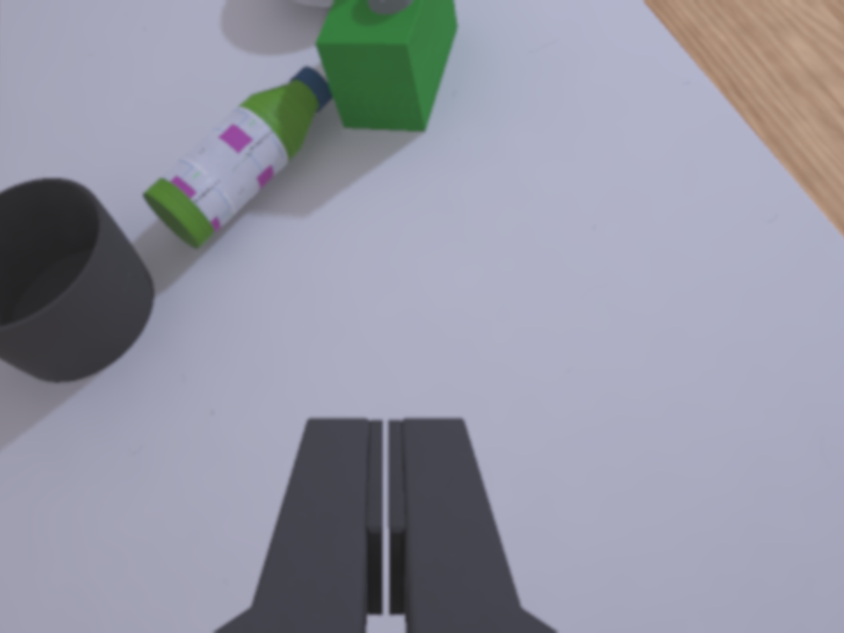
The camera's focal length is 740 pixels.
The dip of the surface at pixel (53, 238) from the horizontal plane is 86°.
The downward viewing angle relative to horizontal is 58°.
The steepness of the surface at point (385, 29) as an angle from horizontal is 0°.
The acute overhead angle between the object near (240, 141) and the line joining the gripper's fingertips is 49°.
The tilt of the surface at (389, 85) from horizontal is 90°.
